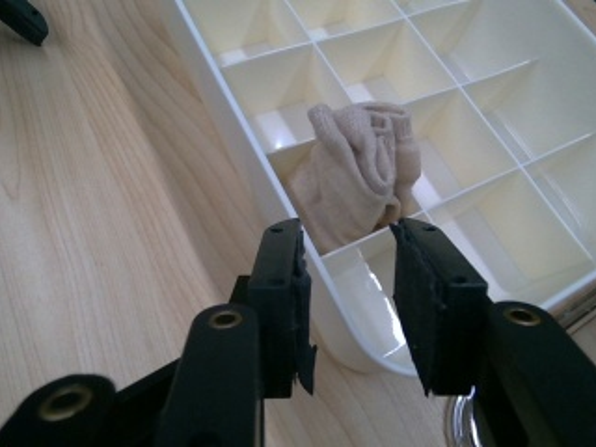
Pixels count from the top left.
> Give your best guess for how wide the rolled beige cloth is.
63 mm
